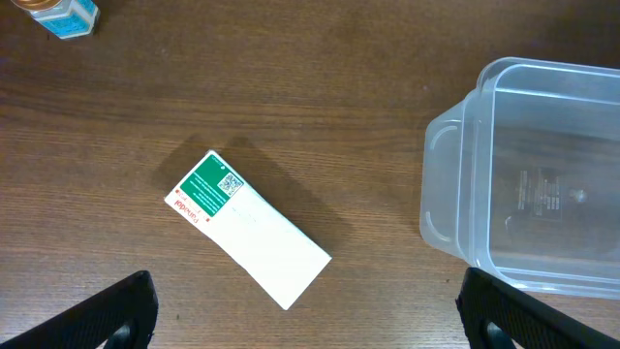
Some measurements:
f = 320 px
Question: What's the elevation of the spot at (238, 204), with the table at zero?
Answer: Its height is 3.0cm.

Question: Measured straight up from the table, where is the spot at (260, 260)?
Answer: Its height is 3.0cm.

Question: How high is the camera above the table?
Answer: The camera is at 26.4cm.

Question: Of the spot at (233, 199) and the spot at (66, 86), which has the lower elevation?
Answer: It's the spot at (66, 86).

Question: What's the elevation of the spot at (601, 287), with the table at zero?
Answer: It's 8.7cm up.

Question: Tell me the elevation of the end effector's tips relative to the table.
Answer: The drop is 16.6cm.

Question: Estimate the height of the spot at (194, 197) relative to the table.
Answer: Its height is 3.0cm.

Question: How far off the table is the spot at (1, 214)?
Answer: It's 0.0cm up.

